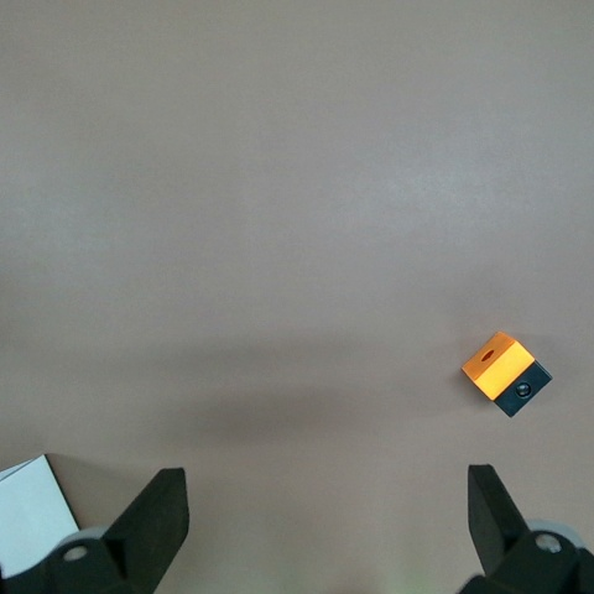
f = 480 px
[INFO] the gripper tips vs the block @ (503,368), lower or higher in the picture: Lower
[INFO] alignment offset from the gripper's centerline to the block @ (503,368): Right 18.6 cm; down 6.9 cm
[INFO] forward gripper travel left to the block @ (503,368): 39.8 cm
